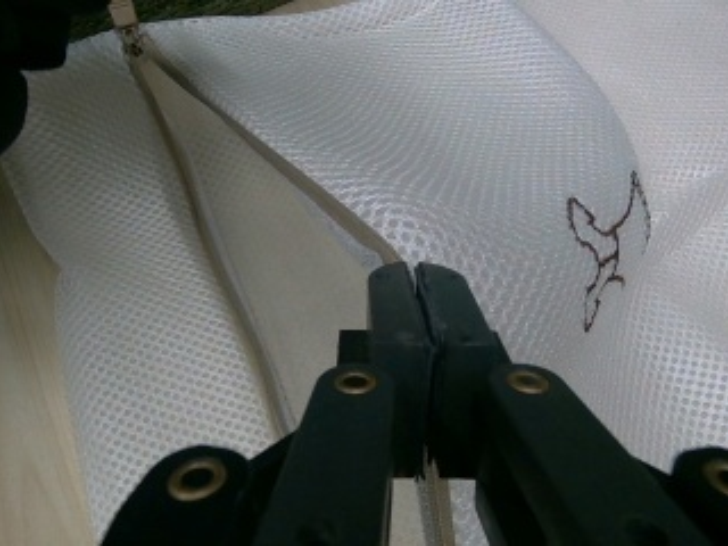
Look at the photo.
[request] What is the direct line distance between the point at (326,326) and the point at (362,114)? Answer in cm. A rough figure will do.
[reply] About 10 centimeters.
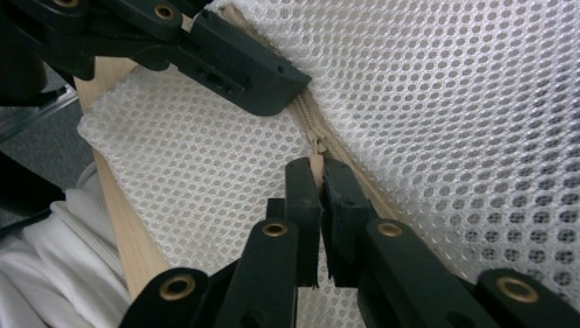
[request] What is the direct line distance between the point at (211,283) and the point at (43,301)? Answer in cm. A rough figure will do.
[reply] About 24 centimeters.
